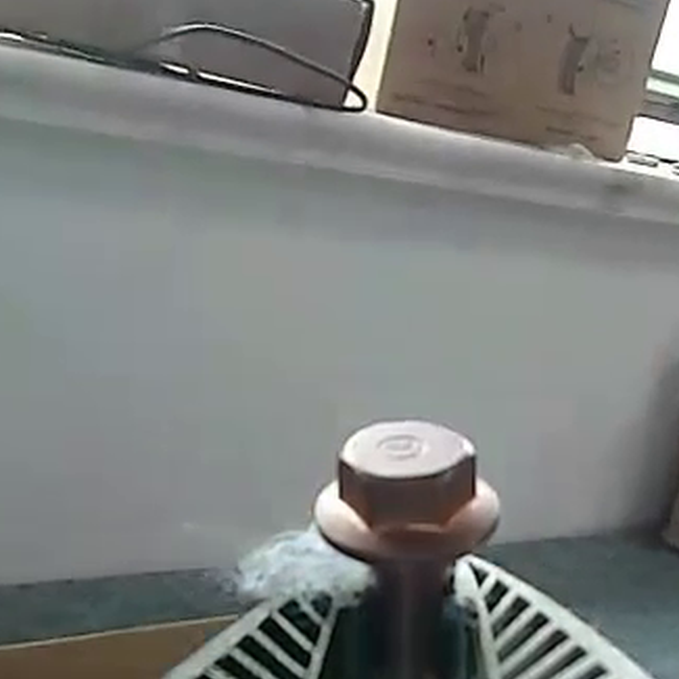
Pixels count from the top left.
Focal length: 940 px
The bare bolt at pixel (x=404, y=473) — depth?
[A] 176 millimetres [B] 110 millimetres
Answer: B
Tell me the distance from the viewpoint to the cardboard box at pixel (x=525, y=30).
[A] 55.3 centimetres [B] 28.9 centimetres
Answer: A
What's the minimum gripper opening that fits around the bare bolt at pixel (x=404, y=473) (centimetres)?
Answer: 1.6 centimetres
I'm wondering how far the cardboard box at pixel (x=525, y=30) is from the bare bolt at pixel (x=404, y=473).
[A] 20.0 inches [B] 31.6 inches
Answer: A
